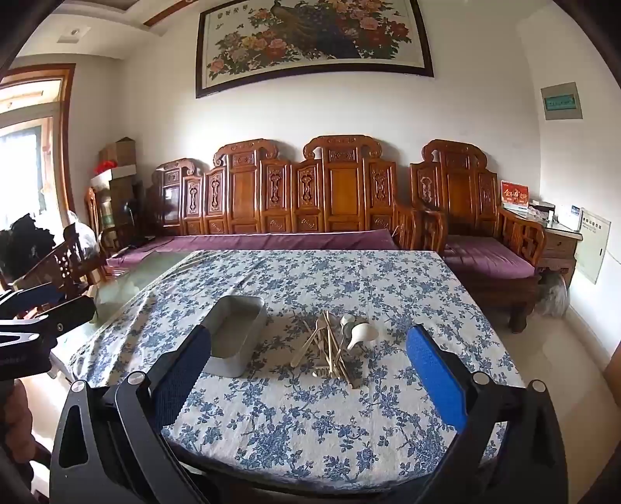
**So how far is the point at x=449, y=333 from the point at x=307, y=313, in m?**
about 0.344 m

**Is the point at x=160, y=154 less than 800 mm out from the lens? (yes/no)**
no

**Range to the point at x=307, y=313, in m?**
about 0.576 m

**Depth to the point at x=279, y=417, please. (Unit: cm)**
about 31.8 cm

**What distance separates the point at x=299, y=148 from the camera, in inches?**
about 60.5 in

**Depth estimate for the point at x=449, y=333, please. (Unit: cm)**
about 45.5 cm

